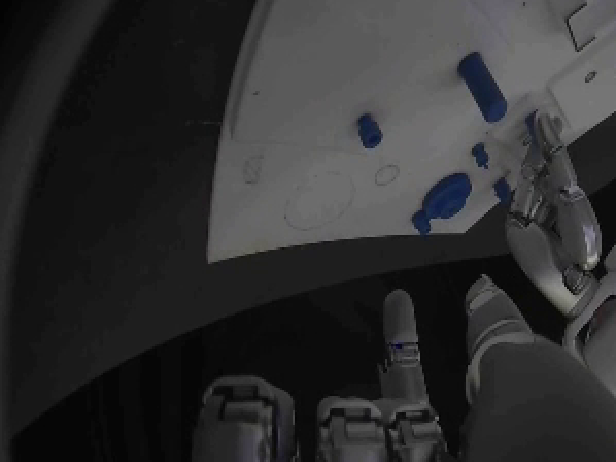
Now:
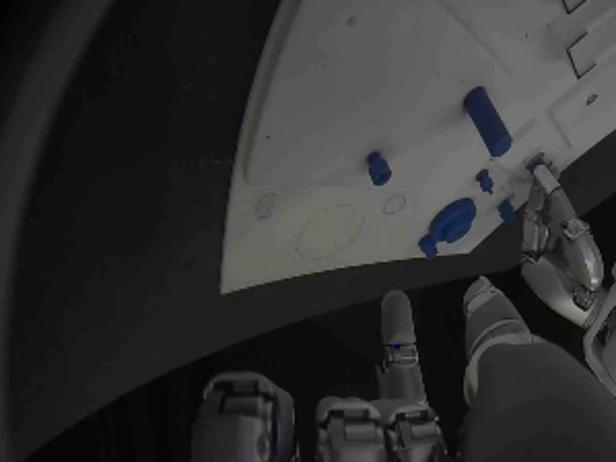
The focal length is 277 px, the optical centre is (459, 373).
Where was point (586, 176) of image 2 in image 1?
[584, 158]
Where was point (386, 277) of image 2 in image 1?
[379, 253]
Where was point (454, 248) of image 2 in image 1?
[448, 226]
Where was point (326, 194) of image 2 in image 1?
[316, 160]
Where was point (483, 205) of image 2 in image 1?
[478, 181]
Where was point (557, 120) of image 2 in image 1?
[555, 96]
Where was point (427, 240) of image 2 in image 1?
[420, 216]
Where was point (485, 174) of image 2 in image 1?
[480, 148]
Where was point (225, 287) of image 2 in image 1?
[212, 256]
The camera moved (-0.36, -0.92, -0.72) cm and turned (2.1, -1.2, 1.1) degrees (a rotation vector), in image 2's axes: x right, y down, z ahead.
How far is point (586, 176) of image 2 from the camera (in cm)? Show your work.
Same point in image 1: (584, 158)
Lens distortion: too large to triangulate
Depth by eye ≈ 42.1 cm
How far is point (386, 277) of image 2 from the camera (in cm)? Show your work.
Same point in image 1: (379, 253)
Lens distortion: too large to triangulate
Depth by eye ≈ 37.6 cm
